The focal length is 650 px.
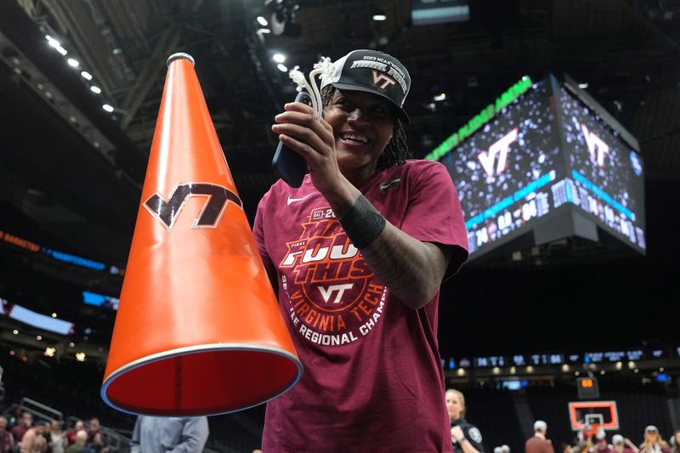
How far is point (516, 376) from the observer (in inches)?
885

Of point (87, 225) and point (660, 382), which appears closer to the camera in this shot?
point (87, 225)

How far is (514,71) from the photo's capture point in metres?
10.8

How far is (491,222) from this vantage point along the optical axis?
7.99 metres

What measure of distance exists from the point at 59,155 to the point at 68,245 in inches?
298

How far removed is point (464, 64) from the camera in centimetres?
1091

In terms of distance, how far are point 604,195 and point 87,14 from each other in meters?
7.00

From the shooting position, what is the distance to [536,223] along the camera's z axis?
23.6 ft

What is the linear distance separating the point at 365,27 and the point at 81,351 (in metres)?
17.6

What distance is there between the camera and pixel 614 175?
7898mm

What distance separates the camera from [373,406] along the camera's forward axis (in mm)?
1052

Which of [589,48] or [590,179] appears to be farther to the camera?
[589,48]

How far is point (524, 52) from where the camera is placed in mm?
10539

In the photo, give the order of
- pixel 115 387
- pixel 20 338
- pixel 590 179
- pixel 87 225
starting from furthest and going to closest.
pixel 20 338
pixel 87 225
pixel 590 179
pixel 115 387

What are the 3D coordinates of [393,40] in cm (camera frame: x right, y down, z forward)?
(80, -279, 977)

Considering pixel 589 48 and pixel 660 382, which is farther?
pixel 660 382

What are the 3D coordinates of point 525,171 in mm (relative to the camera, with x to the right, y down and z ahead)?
(2155, -641, 7559)

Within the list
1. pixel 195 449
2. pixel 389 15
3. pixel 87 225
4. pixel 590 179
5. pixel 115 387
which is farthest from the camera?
pixel 87 225

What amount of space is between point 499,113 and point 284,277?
765 centimetres

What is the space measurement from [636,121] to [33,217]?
14.6 metres

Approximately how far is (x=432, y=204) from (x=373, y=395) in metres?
0.34

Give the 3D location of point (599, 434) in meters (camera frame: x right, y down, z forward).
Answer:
(4.15, 3.33, 10.41)

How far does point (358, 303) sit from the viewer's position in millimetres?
1121
